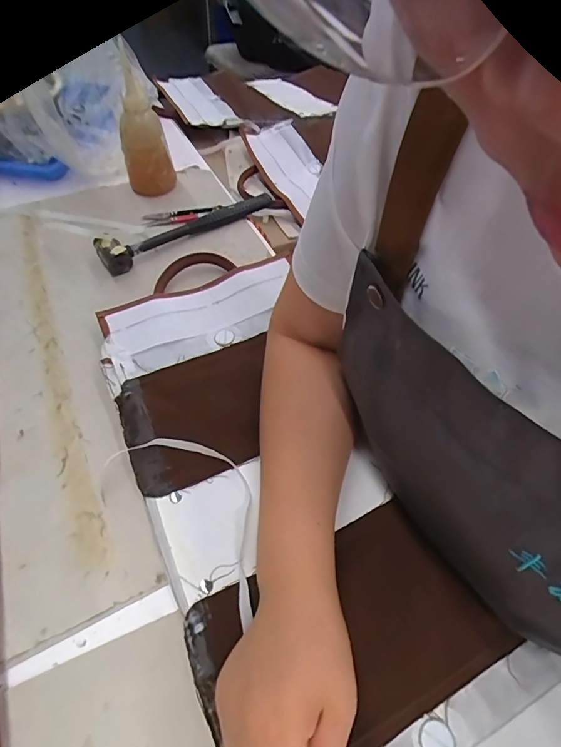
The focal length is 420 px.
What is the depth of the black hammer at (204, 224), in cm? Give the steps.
Opposite edges: (96, 253), (271, 205)
Actual span across the line of sight ~ 23.8 cm
Apparent span = sqrt((271 - 96)**2 + (253 - 205)**2) = 181 px
Depth = focal length * actual span / apparent span = 420 * 23.8 / 181 = 55.2 cm
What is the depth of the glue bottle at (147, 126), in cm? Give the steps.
Opposite edges: (119, 36), (164, 195)
Actual span across the line of sight ~ 21.4 cm
Apparent span = sqrt((164 - 119)**2 + (195 - 36)**2) = 165 px
Depth = focal length * actual span / apparent span = 420 * 21.4 / 165 = 54.5 cm
